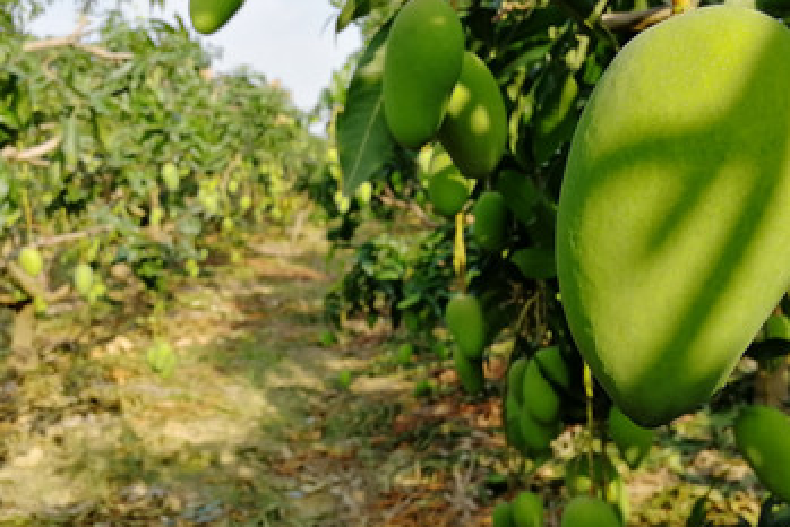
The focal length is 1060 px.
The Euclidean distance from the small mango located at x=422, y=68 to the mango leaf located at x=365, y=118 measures 0.18 meters.
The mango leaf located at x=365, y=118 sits 0.85 meters from the camera.
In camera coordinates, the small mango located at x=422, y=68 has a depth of 0.68 meters.
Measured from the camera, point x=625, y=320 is 0.47 meters away.
